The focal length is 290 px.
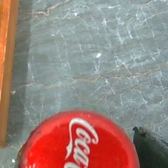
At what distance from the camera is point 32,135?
0.216ft

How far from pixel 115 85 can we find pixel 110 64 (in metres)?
0.03

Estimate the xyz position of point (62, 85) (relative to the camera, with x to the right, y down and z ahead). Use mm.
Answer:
(-24, 2, 323)

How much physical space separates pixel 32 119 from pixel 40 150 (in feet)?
0.82

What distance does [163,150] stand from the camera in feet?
0.37

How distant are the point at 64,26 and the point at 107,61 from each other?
6.6 cm

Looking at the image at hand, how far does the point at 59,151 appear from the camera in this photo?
0.06m

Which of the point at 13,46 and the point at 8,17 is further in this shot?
the point at 13,46

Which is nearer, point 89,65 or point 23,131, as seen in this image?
point 23,131

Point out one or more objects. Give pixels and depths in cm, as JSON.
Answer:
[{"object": "compartmented wooden tray", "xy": [13, 36], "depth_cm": 32.0}]

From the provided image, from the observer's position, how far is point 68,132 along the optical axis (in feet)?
0.21

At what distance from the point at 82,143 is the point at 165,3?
342 millimetres

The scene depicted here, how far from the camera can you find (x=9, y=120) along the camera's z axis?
11.97 inches

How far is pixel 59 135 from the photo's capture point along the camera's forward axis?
0.207 feet

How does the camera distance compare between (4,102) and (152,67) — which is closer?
(4,102)

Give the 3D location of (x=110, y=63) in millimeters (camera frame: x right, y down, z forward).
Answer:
(29, -23, 338)

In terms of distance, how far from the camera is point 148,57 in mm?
345

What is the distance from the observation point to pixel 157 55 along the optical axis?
34.7 cm
